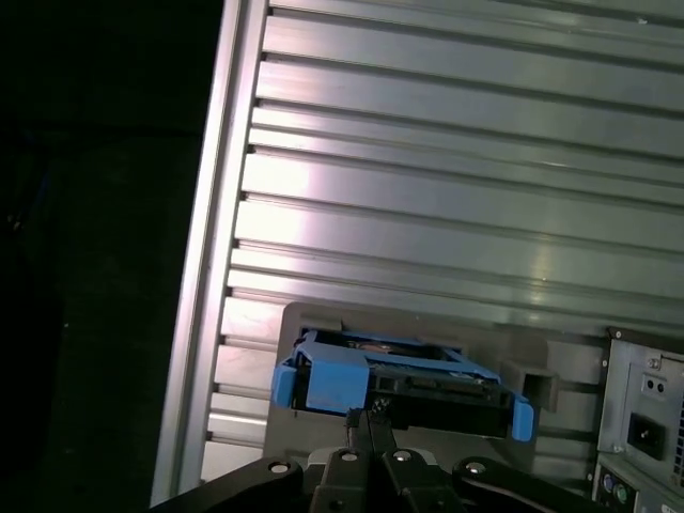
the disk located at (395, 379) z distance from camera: 19.5 cm.
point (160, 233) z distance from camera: 114.6 cm.
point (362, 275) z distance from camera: 35.0 cm.
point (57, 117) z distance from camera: 115.9 cm.
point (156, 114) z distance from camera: 115.8 cm.
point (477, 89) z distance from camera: 35.3 cm.
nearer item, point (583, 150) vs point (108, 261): Point (583, 150).
